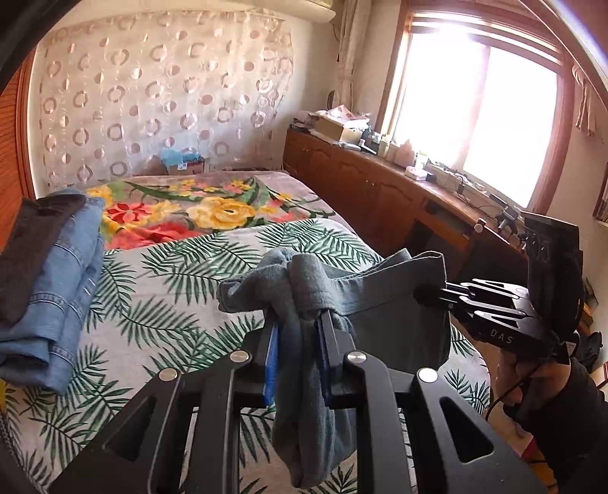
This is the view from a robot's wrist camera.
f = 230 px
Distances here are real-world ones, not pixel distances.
Distance from point (166,288) to point (293,205)? Round it. Don't use digits. Answer: ninety-one centimetres
Distance from point (271,177) to point (131,384)? Round it. Don't use digits. Answer: one hundred thirty-six centimetres
Distance from point (434,341) to point (266,238)? Round it. Don't use digits. Answer: thirty-two centimetres
